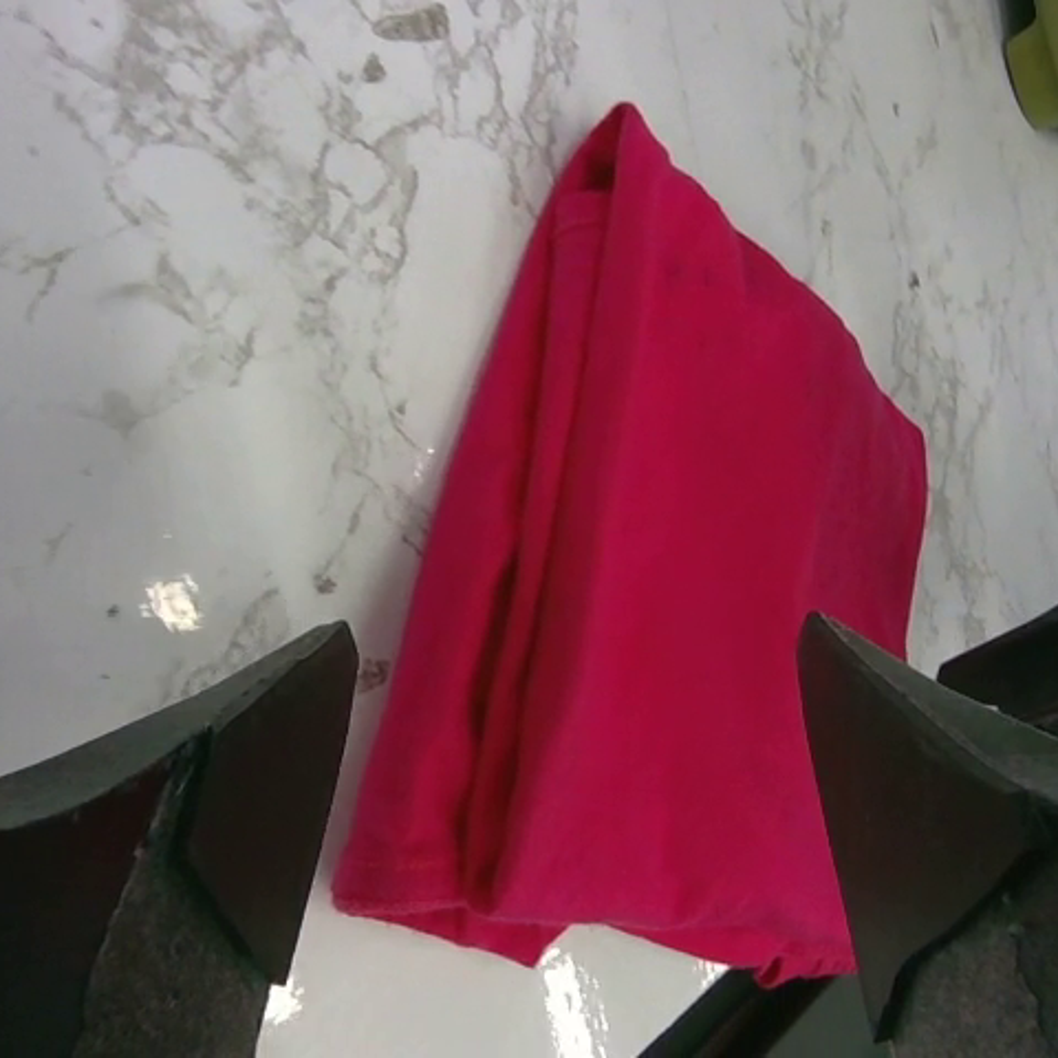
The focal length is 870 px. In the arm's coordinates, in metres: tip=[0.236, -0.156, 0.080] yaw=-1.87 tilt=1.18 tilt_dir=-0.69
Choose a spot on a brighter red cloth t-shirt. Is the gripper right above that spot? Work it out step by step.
Brighter red cloth t-shirt: at (684, 472)
Going straight down, the gripper lands at: (365, 646)
Error right in the image ≈ 0.096 m
Error up in the image ≈ 0.053 m
Image right, in the arm's axes = (cos(yaw), sin(yaw)) = (cos(-1.87), sin(-1.87)) = (-0.295, -0.956)
Image up, in the arm's axes = (-sin(yaw), cos(yaw)) = (0.956, -0.295)
Move = error right × image right + error up × image up = 0.096 × (-0.295, -0.956) + 0.053 × (0.956, -0.295) = (0.022, -0.107) m
Goal = tip + move = (0.236, -0.156) + (0.022, -0.107) = (0.258, -0.263) m
Distance to move = √(0.022² + (-0.107)²) = 0.109 m
Lined up (within 0.02 m)? 0.109 ≥ 0.02, so no
